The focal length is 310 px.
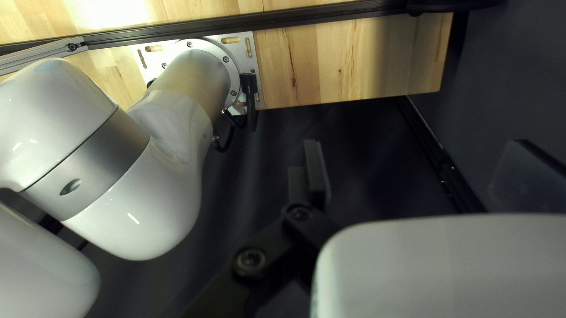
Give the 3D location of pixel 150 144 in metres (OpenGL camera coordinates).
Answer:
(-0.107, 0.011, -0.259)

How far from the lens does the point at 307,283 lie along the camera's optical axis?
105mm

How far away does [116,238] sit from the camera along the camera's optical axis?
25.9cm

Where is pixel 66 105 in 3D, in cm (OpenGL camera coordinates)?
(-14.8, 3.6, -21.6)

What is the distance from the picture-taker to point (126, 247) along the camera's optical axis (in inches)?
10.45

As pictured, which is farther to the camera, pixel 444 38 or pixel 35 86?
pixel 444 38

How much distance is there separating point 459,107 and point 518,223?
60.3 cm

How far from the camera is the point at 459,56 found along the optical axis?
0.580m

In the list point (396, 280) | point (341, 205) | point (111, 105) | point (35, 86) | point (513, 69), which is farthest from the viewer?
point (341, 205)

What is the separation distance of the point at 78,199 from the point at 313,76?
369mm

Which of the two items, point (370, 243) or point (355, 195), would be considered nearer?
point (370, 243)

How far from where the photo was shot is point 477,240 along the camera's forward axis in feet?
0.238

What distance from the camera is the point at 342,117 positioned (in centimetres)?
87.0

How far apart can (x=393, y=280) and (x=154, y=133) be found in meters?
0.272

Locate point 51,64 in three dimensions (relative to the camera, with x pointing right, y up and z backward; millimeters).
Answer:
(-171, 69, -233)

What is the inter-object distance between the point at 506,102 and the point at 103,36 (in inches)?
23.77

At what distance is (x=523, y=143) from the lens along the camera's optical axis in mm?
133

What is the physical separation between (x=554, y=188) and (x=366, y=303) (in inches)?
3.94

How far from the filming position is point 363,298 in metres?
0.064

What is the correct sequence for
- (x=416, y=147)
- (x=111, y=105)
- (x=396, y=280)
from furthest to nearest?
(x=416, y=147), (x=111, y=105), (x=396, y=280)

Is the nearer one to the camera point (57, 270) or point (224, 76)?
point (57, 270)

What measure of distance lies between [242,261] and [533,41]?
49.0cm

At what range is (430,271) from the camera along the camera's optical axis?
0.066 meters
